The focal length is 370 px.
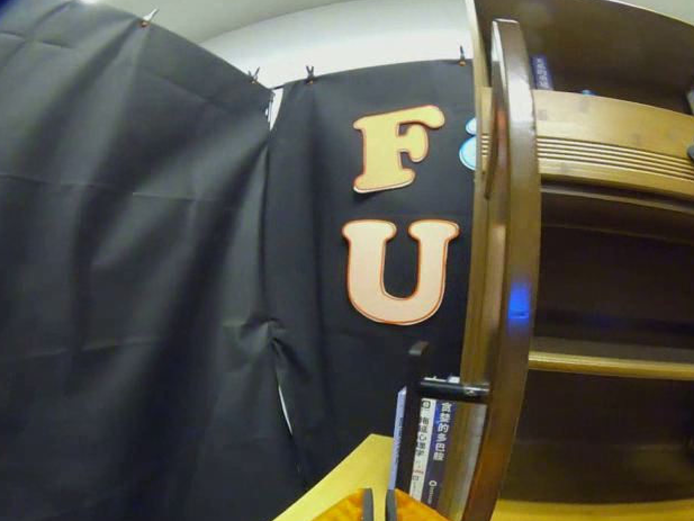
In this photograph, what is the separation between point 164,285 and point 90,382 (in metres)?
0.315

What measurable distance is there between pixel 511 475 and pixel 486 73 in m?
0.794

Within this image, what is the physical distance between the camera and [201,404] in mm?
836

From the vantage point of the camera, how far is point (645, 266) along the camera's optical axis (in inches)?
21.86

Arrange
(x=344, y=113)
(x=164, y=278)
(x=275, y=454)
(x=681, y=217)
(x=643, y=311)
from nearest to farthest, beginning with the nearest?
(x=681, y=217) < (x=643, y=311) < (x=164, y=278) < (x=275, y=454) < (x=344, y=113)

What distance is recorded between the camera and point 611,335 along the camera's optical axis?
0.570 m

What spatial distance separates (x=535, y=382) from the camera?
66.4cm

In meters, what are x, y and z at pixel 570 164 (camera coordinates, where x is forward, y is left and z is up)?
(0.339, -0.246, 0.134)

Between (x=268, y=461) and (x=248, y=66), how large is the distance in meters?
1.723

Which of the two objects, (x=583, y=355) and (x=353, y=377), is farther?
(x=353, y=377)

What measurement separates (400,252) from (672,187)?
74.5 cm

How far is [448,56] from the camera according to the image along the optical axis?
3.238ft

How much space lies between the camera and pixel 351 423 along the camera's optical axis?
1016 millimetres

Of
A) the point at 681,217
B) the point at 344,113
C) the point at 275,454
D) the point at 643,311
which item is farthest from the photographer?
the point at 344,113

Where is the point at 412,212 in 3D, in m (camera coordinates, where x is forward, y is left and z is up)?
(0.981, -0.177, 0.155)

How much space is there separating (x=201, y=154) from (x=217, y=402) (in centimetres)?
77.5

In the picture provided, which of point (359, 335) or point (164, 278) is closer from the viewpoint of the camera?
point (164, 278)

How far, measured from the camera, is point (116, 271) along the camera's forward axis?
0.676 meters

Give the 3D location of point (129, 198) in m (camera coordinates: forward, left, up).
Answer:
(0.712, 0.497, 0.179)

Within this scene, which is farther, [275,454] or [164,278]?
[275,454]

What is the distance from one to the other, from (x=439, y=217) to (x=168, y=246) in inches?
27.69

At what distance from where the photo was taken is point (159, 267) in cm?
78.1

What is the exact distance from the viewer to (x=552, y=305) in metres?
0.635
